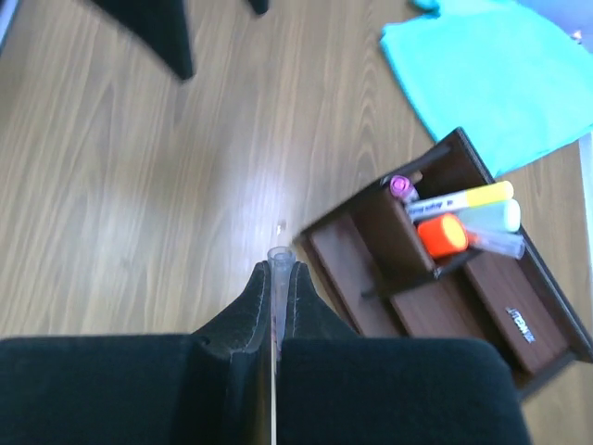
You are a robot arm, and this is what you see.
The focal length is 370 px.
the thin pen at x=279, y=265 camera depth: 6in
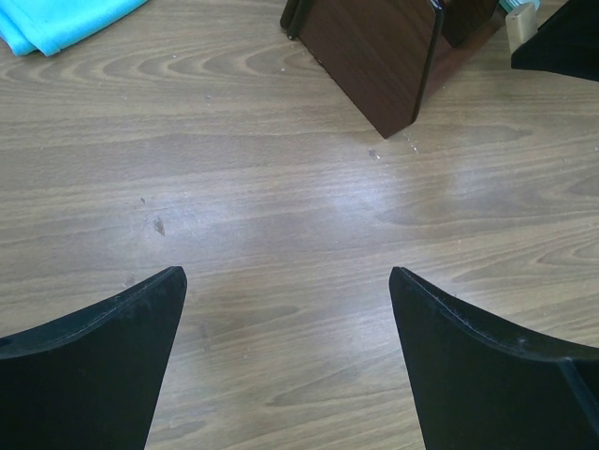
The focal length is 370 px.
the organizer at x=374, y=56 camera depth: 10in
